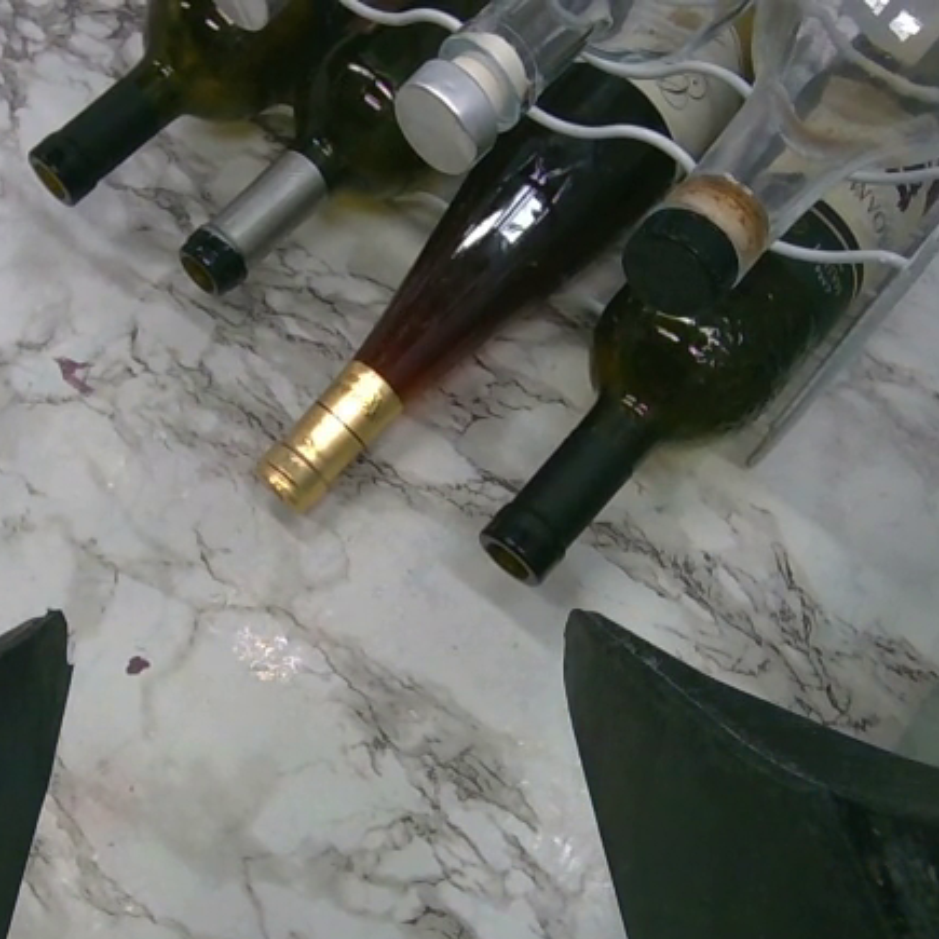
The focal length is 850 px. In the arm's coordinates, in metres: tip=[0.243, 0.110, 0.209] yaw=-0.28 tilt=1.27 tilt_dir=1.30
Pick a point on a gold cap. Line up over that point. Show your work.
Gold cap: pixel (335, 432)
Going straight down, the gripper lands at: (357, 772)
Offset right in the image ~ -0.006 m
Offset up in the image ~ 0.128 m
Image right, in the arm's axes = (cos(yaw), sin(yaw)) = (cos(-0.28), sin(-0.28)) = (0.961, -0.276)
Image up, in the arm's axes = (-sin(yaw), cos(yaw)) = (0.276, 0.961)
Move = offset right * image right + offset up * image up = -0.006 * (0.961, -0.276) + 0.128 * (0.276, 0.961) = (0.030, 0.125) m
Goal = tip + move = (0.243, 0.110) + (0.030, 0.125) = (0.273, 0.235) m
Distance to move = sqrt(0.030**2 + 0.125**2) = 0.129 m
Lined up to begin with (within 0.02 m)? 0.129 >= 0.02, so no
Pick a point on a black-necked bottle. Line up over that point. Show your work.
Black-necked bottle: pixel (599, 465)
Going straight down, the gripper lands at: (357, 772)
Offset right in the image ~ 0.093 m
Offset up in the image ~ 0.102 m
Image right, in the arm's axes = (cos(yaw), sin(yaw)) = (cos(-0.28), sin(-0.28)) = (0.961, -0.276)
Image up, in the arm's axes = (-sin(yaw), cos(yaw)) = (0.276, 0.961)
Move = offset right * image right + offset up * image up = 0.093 * (0.961, -0.276) + 0.102 * (0.276, 0.961) = (0.118, 0.072) m
Goal = tip + move = (0.243, 0.110) + (0.118, 0.072) = (0.361, 0.182) m
Distance to move = sqrt(0.118**2 + 0.072**2) = 0.138 m
Lined up to begin with (within 0.02 m)? 0.138 >= 0.02, so no
